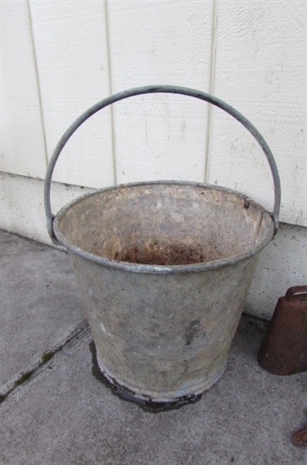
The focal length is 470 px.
Q1. Please estimate the real-world length of the bucket rim, taking its longest visible dimension. In cm, please. Roughly is fine.
A1. 26 cm.

Q2. I'm curious how wide the bucket handle at pixel [160, 90] is. In cm, please. Roughly is fine.
A2. 27 cm.

Q3. Say how far the bucket handle at pixel [160, 90] is from the bucket rim at pixel [162, 267]. In cm, please. Roughly is fine.
A3. 23 cm.

Q4. I'd like the distance from the camera to the bucket rim. In cm, please. Roughly is fine.
A4. 55 cm.

